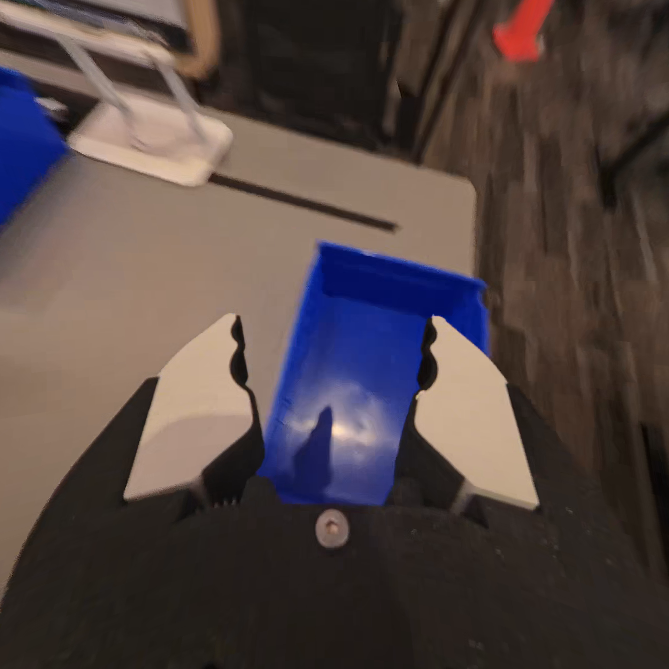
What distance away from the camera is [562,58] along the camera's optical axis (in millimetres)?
2296

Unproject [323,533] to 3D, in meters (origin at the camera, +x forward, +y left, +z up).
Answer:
(0.050, 0.002, -0.035)

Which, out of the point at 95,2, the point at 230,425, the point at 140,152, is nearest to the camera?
the point at 230,425

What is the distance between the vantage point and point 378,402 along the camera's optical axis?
378 mm

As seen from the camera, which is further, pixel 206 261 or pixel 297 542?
pixel 206 261

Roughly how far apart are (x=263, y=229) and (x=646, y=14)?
15.962 ft

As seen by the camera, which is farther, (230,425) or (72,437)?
(72,437)

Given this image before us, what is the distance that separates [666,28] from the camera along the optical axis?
8.668 feet

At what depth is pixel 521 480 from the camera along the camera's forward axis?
0.061m

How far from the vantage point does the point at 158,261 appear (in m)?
0.419

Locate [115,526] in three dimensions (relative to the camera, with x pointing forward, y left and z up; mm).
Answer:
(52, 41, -36)

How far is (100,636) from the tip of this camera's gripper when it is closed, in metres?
0.121

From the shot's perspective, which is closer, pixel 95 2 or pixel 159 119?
pixel 95 2

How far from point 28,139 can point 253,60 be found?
0.957 m

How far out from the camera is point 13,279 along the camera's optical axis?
38.3 centimetres

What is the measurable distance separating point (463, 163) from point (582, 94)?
1404mm

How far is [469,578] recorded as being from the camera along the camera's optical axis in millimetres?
44

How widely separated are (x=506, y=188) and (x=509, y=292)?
0.734 metres

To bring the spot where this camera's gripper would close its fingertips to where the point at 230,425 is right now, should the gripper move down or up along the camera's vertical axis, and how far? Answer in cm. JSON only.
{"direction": "down", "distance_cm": 3.3}

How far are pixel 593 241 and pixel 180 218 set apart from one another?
6.856 ft

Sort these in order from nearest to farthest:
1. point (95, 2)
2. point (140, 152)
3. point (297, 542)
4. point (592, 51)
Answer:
point (297, 542), point (95, 2), point (140, 152), point (592, 51)

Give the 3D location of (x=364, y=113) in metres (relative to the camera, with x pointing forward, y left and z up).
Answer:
(1.100, -0.117, 0.865)

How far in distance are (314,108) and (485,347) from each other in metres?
1.242

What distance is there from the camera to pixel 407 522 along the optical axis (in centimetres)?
5.0

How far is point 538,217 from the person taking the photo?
1615mm

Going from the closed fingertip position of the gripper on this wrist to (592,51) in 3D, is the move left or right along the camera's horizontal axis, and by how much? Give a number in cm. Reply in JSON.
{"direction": "right", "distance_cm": 220.3}

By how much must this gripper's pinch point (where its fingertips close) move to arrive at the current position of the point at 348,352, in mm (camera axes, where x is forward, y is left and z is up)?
(255, -20, -35)
